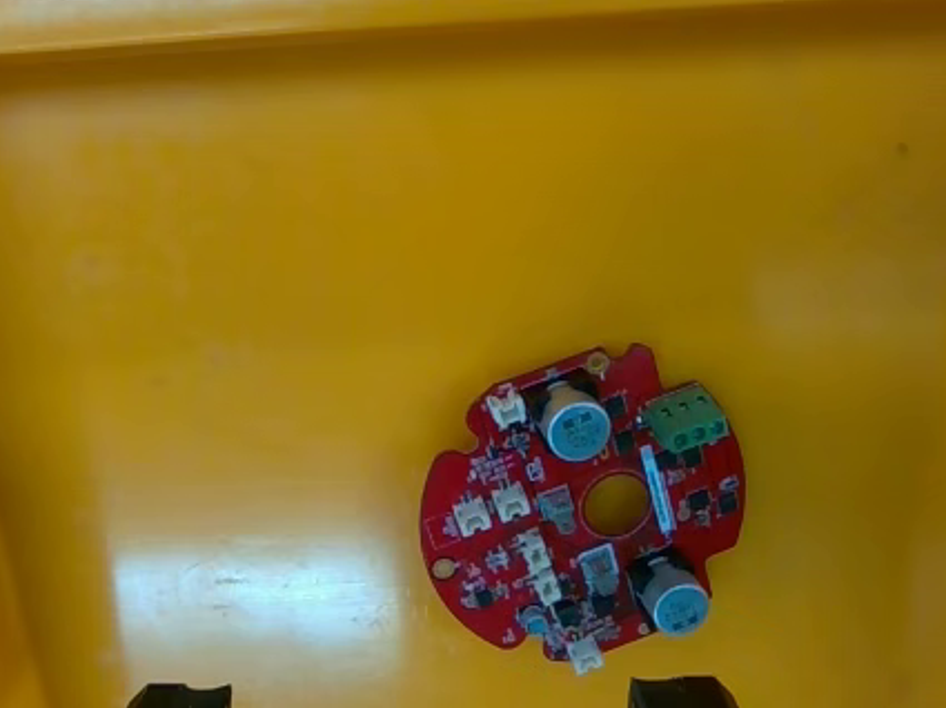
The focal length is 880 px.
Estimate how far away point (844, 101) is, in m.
0.210
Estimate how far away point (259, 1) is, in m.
0.142
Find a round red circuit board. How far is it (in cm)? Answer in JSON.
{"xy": [524, 531], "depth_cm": 23.2}
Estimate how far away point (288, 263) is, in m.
0.222
